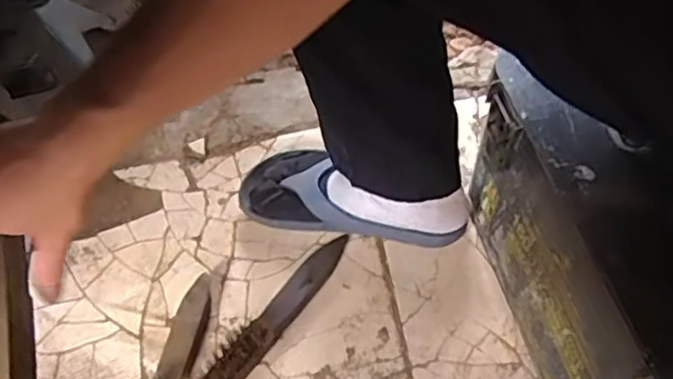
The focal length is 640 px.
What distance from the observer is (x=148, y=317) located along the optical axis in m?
0.67

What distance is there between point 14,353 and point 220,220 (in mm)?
344

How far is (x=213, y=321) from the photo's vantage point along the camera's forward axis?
2.173 feet

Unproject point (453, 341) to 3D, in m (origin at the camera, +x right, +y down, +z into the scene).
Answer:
(0.116, 0.152, 0.636)

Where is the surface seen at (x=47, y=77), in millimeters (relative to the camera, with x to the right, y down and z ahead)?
(-381, -147, 849)

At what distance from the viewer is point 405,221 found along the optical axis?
653mm

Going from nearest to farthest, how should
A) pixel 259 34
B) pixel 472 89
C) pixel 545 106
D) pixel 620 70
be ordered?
pixel 259 34, pixel 620 70, pixel 545 106, pixel 472 89

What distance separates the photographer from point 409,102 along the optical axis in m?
0.54

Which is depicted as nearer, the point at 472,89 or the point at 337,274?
the point at 337,274

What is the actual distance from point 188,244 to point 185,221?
3.1 centimetres

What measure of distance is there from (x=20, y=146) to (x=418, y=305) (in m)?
0.41

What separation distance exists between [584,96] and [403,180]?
7.55 inches

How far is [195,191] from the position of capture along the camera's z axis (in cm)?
75.8

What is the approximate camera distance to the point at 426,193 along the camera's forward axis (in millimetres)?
608

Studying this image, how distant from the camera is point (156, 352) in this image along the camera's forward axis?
2.130 ft

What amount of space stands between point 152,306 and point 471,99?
0.44 metres

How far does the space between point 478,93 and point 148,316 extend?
464 mm

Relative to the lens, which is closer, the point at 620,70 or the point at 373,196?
the point at 620,70

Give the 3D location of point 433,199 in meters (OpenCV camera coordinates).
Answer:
(0.092, 0.010, 0.616)

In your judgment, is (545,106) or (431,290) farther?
(431,290)

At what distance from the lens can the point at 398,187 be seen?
0.60 m

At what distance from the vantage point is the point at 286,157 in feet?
2.39

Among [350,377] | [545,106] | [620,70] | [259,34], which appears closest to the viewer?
[259,34]
